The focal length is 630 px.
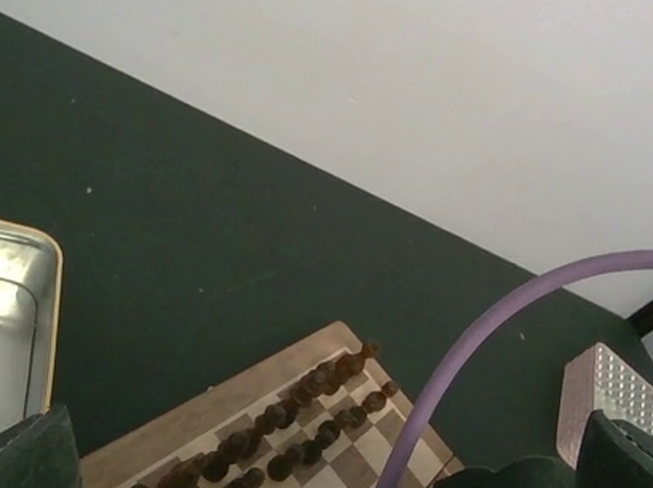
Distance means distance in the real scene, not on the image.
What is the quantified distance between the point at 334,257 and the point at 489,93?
0.912 feet

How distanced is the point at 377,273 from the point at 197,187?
0.209 metres

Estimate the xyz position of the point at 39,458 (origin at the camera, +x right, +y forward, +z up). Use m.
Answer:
(-0.038, 0.083, -0.029)

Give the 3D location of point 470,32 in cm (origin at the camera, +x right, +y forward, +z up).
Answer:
(15.6, 67.4, 23.0)

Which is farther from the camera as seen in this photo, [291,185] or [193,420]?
[291,185]

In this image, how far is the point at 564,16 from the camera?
2.188 feet

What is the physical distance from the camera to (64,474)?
0.301 ft

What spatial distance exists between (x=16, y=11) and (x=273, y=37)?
263 mm

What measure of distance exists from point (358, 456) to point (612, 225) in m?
0.612

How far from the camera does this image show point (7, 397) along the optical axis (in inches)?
14.10

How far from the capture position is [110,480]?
1.106 feet

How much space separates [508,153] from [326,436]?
19.90 inches

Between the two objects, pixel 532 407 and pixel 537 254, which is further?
pixel 537 254

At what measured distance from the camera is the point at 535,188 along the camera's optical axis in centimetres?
83.2

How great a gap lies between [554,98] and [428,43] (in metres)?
0.174

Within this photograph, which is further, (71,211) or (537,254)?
(537,254)

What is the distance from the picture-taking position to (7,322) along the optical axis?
388 millimetres

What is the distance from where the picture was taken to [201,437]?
38.6cm

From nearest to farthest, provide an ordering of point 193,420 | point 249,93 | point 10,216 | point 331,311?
1. point 193,420
2. point 10,216
3. point 331,311
4. point 249,93

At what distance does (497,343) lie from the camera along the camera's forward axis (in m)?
0.705

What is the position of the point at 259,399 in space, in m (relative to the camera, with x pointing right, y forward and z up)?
(-0.046, 0.431, -0.107)

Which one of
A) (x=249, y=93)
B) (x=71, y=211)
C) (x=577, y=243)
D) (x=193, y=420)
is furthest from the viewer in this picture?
(x=577, y=243)

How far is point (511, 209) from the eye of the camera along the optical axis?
854 mm
